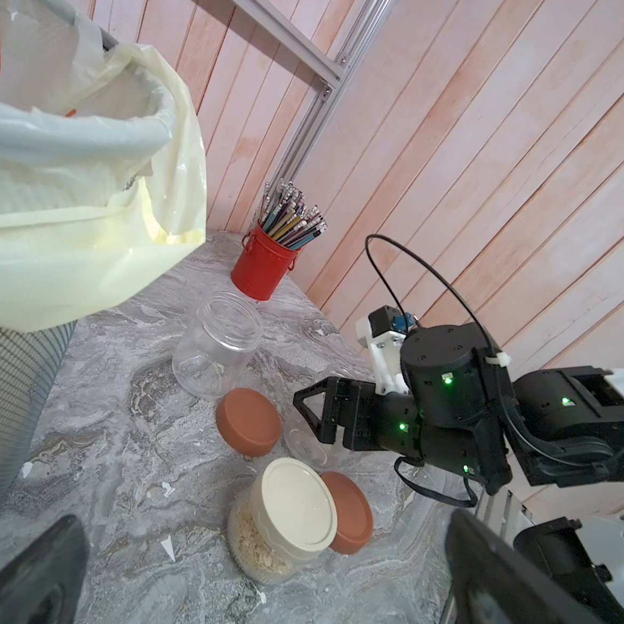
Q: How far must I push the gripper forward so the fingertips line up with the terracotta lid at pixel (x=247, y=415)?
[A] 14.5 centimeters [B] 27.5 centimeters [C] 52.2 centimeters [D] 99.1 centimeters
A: [B]
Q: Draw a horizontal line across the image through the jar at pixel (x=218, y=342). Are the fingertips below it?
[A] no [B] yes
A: [B]
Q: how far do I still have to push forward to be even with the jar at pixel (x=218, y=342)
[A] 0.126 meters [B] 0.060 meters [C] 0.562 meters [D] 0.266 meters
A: [D]
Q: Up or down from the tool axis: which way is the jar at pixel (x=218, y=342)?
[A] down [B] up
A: [A]
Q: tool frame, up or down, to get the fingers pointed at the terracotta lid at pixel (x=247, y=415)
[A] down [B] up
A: [A]
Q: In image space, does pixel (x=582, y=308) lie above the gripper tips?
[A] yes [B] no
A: [A]
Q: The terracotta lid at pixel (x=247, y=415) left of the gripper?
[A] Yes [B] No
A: [A]
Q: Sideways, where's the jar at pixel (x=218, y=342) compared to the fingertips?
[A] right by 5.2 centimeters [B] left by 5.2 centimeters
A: [B]
